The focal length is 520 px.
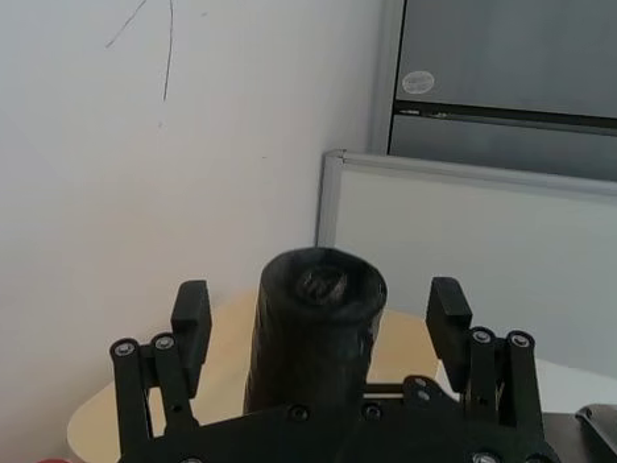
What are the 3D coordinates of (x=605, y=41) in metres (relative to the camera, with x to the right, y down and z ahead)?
(0.608, -0.388, 1.054)

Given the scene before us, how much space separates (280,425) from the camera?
0.118 metres

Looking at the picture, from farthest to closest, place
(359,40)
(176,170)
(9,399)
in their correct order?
(359,40) → (176,170) → (9,399)

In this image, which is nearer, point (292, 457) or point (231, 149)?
point (292, 457)

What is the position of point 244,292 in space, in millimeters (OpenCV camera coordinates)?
(-94, 90, 764)

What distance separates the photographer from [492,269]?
90.7cm

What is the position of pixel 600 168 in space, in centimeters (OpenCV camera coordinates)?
(62.2, -13.5, 109.5)

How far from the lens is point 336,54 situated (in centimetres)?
94.7

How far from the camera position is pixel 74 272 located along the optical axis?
17.45 inches

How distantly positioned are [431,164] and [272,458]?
0.863 meters

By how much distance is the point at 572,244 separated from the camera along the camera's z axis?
852 millimetres

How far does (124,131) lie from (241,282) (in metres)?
0.332

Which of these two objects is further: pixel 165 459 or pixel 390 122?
pixel 390 122

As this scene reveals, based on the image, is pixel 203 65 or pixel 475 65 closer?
pixel 203 65

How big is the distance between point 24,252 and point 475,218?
72.5 centimetres

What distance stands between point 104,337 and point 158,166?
177 mm

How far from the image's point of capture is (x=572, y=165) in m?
1.114

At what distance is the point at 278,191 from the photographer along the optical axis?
0.821 metres

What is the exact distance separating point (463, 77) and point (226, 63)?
0.728m

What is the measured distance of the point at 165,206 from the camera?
0.555 metres

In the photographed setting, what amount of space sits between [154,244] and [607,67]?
0.994 meters

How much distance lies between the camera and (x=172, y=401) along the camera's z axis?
0.147 m

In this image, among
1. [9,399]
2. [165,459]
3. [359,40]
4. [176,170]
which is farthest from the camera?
[359,40]
